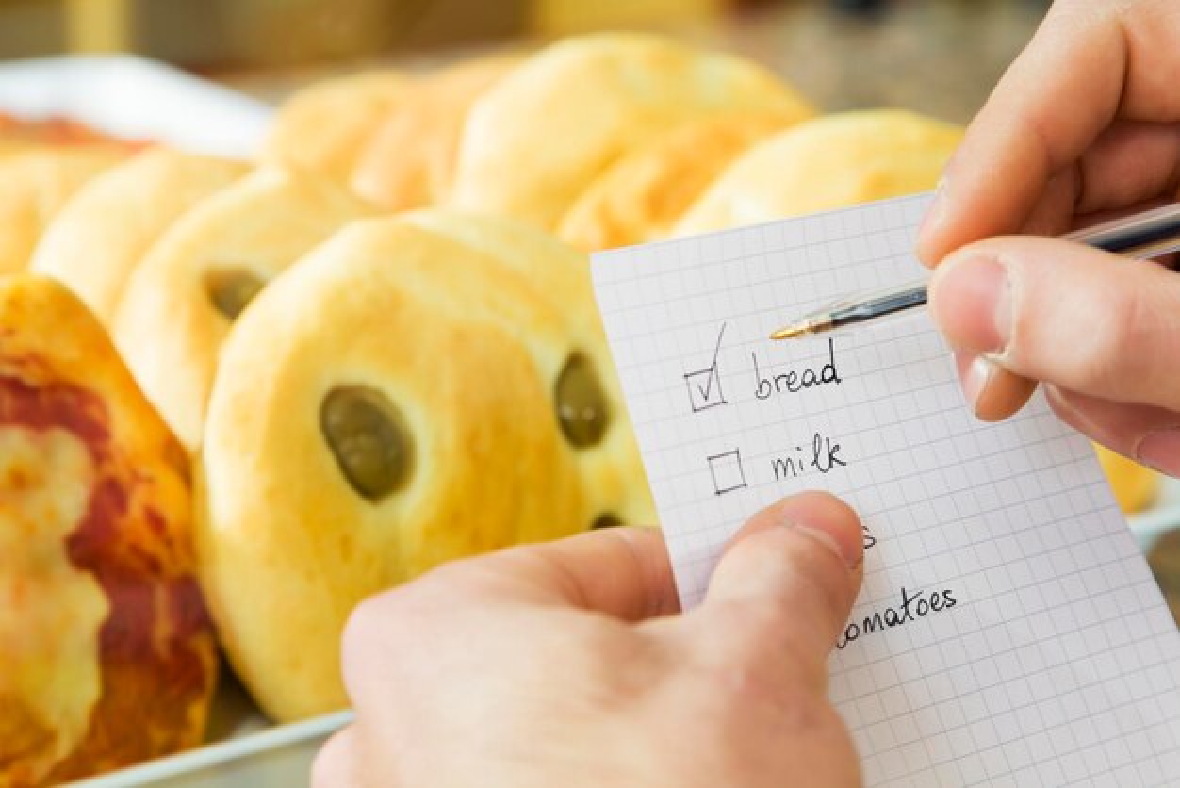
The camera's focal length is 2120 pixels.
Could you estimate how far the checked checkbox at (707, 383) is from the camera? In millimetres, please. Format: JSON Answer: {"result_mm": 336}
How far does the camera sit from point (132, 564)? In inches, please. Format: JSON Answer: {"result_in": 16.5}
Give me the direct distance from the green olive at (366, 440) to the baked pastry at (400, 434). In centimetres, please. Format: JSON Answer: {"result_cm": 0.8}
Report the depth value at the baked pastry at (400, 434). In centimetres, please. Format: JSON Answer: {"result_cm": 44.3}
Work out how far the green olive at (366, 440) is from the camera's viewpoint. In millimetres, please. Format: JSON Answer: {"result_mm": 438}
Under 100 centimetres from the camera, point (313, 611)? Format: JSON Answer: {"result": true}
